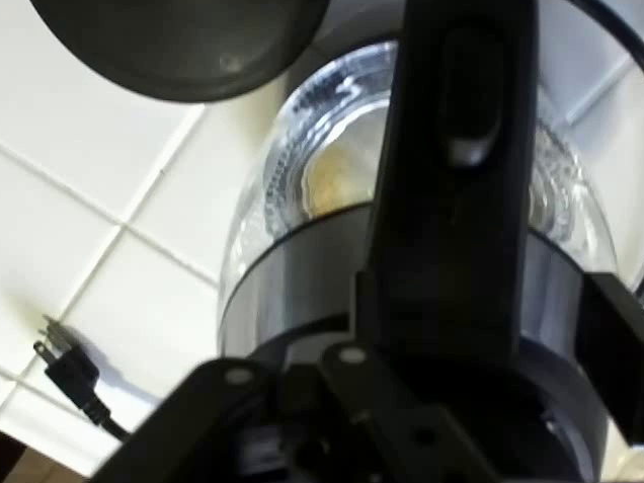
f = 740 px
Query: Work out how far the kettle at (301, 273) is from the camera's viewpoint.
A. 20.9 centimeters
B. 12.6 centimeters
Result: A.
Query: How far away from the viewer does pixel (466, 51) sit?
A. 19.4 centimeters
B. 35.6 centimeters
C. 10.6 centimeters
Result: A.
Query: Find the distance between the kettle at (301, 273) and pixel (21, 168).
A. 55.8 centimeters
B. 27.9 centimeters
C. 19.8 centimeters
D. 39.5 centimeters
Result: B.
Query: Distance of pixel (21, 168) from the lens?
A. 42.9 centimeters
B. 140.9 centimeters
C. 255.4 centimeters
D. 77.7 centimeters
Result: A.
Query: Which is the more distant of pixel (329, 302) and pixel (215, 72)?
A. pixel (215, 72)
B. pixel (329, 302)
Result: A.
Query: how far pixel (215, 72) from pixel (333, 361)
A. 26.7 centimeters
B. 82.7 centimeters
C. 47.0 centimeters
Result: A.
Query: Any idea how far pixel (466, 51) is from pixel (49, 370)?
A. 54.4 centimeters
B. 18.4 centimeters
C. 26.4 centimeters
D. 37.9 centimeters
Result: D.
